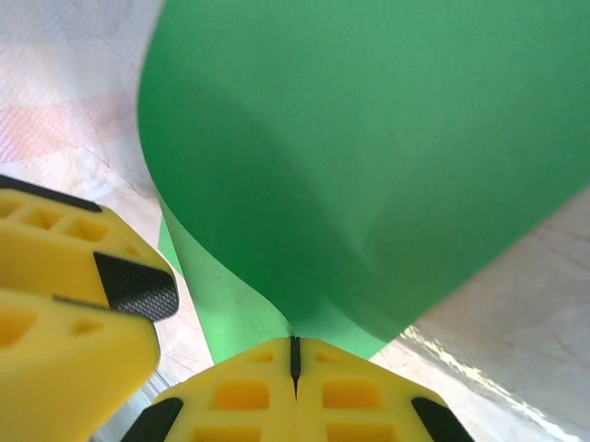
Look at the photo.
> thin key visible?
No.
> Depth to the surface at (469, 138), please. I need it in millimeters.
Around 66 millimeters.
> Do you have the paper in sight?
Yes.
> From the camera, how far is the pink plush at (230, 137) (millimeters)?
No pink plush in this image.
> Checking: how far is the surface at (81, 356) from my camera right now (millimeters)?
Around 70 millimeters.
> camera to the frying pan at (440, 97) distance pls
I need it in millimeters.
Not found.
